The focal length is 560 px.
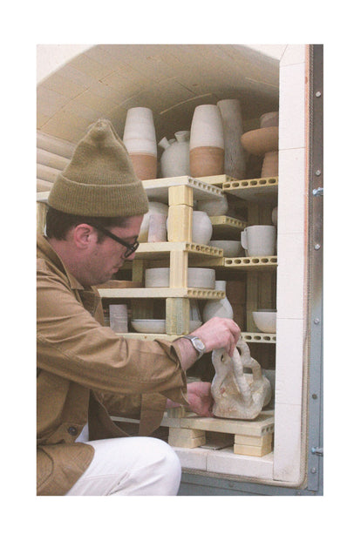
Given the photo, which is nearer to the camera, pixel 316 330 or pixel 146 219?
pixel 316 330

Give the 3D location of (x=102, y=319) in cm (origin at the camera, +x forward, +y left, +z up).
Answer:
(183, 25, -16)

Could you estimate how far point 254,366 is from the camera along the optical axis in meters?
1.93

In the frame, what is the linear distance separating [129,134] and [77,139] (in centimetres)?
26

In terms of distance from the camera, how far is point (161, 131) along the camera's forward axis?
7.76ft

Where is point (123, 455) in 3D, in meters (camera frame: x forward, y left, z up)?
(1.50, 0.15, -0.49)

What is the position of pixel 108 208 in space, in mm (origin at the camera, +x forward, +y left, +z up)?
(1545, 198, 170)

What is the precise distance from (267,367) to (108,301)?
2.20 ft

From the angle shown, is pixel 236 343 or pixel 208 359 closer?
pixel 236 343

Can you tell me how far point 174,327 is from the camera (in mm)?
1988

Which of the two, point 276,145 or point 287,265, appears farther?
point 276,145

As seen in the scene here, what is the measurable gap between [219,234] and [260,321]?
1.79ft

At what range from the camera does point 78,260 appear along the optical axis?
159 centimetres

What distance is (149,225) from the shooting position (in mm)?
2107

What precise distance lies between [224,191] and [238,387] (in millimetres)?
781

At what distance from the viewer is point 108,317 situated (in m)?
2.10

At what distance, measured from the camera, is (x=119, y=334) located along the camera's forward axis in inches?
80.7

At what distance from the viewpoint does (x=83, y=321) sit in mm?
1401

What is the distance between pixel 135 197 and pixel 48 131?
0.67m

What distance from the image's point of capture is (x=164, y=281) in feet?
6.75

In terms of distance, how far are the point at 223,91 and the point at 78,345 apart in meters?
1.29
